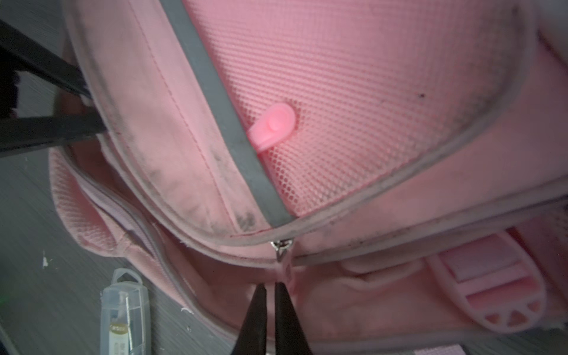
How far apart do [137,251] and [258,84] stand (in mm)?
126

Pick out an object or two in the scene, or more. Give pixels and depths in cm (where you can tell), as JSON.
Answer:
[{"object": "grey strip", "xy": [221, 107], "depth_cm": 8.9}, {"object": "metal slider", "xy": [281, 245]}]

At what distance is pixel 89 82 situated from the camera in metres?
0.101

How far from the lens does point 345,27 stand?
0.071 metres

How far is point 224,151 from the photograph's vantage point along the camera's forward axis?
0.089 metres

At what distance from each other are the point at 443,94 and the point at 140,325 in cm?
25.5

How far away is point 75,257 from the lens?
22.6 cm

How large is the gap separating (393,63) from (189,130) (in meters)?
0.085

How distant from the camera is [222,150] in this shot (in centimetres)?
8.9

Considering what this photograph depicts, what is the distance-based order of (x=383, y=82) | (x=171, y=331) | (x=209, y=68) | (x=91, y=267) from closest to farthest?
(x=383, y=82) < (x=209, y=68) < (x=171, y=331) < (x=91, y=267)

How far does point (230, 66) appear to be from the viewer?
8.9 cm

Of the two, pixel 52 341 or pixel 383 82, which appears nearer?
pixel 383 82

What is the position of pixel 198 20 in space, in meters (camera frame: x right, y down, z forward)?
(-0.035, -0.070, 0.094)

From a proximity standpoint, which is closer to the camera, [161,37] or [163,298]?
[161,37]

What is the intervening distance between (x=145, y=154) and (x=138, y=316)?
0.163m

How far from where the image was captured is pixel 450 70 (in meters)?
0.060

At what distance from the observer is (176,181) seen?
97 mm

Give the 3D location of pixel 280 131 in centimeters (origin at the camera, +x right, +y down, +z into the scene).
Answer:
(0.3, -1.8, 8.0)
